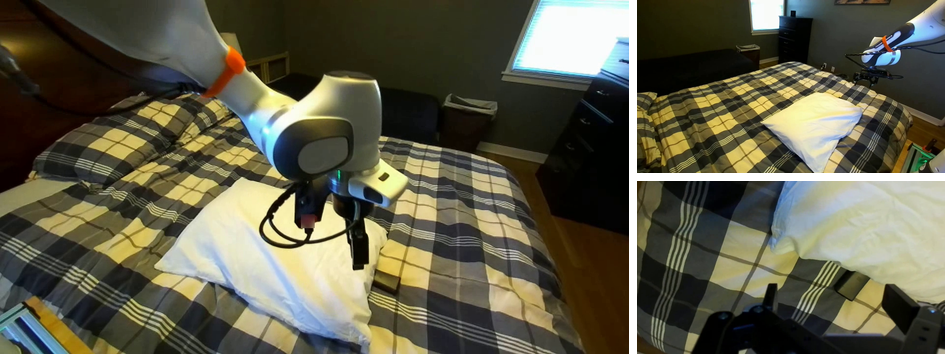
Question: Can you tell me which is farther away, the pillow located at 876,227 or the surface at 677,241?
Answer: The surface at 677,241

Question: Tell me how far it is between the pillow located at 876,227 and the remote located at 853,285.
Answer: 6.4 inches

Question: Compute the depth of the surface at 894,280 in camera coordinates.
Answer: 14.5 inches

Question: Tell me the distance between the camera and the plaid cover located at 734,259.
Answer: 16.5 inches

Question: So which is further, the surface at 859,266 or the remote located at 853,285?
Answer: The remote located at 853,285

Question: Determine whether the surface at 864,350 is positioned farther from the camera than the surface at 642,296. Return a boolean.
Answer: False

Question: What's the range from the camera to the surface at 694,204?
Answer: 14.7 inches

